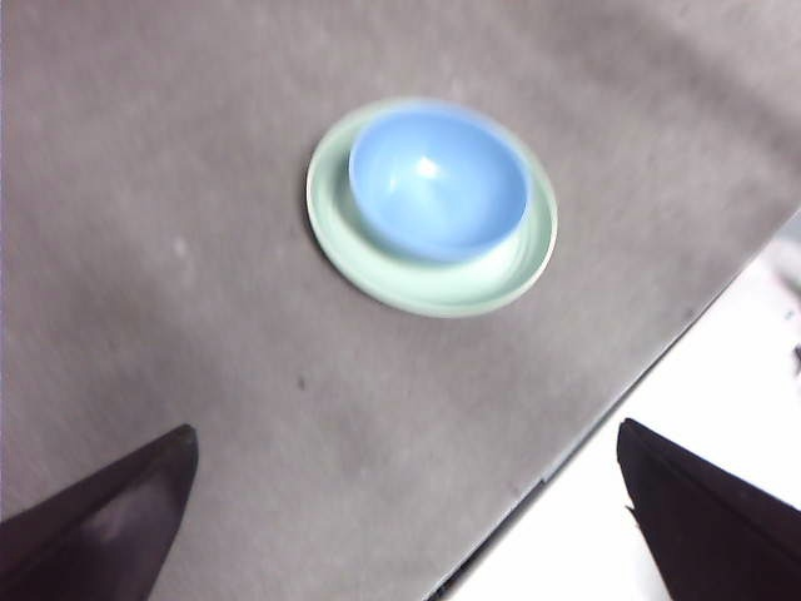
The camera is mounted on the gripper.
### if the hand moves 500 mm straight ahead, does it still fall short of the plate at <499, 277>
Nope.

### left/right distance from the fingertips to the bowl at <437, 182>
Right 22 mm.

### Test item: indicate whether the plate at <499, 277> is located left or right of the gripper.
Right.

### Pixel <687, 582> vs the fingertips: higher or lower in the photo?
Lower.

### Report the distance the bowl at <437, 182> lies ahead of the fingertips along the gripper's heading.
Approximately 374 mm.

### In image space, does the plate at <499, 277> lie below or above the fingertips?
Above.

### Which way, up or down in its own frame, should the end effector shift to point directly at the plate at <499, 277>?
Down.

